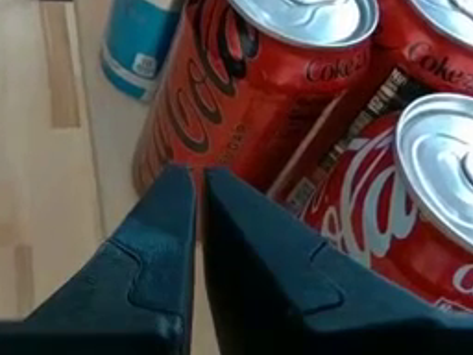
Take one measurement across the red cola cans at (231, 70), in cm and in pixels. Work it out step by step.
Actual span ≈ 5.5 cm
Endpoints: (172, 50), (329, 104)
Span in the image = √((329 − 172)² + (104 − 50)²) = 166 px
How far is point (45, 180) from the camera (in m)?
0.43
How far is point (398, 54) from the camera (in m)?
0.20
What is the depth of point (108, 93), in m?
0.31
